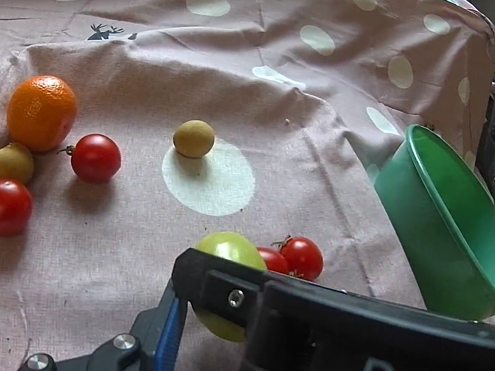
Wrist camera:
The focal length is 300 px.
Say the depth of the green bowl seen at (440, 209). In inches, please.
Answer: roughly 6.3 in
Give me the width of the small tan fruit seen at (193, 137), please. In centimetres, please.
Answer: roughly 2.8 cm
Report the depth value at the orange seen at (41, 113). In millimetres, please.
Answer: roughly 131 mm
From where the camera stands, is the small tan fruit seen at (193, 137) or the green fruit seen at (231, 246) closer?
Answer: the green fruit
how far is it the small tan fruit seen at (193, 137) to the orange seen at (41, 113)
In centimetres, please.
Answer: roughly 9.9 cm
